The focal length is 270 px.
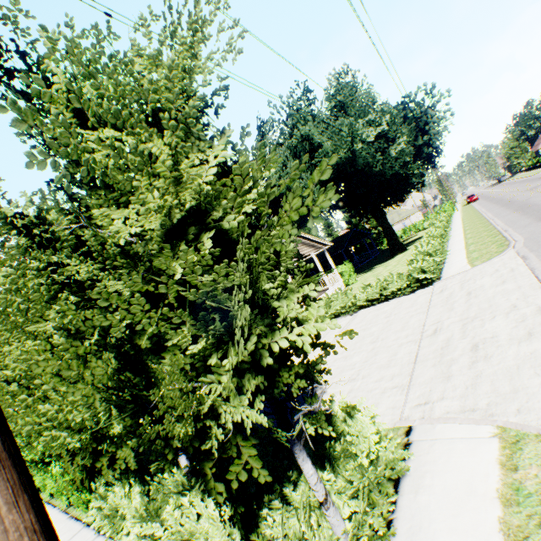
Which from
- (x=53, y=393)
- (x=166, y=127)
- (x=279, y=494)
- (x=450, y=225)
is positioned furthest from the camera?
(x=450, y=225)

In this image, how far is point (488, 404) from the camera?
4668mm

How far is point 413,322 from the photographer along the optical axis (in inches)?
392

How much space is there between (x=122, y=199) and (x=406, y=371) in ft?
24.4

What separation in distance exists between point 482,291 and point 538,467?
752cm

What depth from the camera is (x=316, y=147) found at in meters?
28.3

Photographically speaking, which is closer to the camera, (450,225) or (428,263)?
(428,263)

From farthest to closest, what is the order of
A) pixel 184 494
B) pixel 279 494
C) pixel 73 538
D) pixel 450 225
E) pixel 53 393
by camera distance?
pixel 450 225 > pixel 73 538 > pixel 184 494 > pixel 53 393 > pixel 279 494

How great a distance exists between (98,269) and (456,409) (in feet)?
19.8

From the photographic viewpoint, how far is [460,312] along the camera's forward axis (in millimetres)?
8727

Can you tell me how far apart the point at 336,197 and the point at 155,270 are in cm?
188

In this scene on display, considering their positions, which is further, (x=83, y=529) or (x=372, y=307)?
(x=372, y=307)

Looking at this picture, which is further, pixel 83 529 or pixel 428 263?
pixel 428 263

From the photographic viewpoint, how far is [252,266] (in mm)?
2391

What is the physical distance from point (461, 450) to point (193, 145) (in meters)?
5.58

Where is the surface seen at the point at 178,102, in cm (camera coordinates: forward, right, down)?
(286, -97, -177)

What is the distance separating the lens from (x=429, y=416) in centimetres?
510

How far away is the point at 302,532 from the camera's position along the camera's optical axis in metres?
3.18

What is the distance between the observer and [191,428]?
8.17ft

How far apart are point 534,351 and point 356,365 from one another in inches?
178

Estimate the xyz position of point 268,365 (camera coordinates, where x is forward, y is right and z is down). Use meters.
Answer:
(2.69, -0.02, 0.95)

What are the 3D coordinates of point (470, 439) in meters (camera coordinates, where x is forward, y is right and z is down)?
(4.14, 3.06, 2.59)

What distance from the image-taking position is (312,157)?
2867 cm
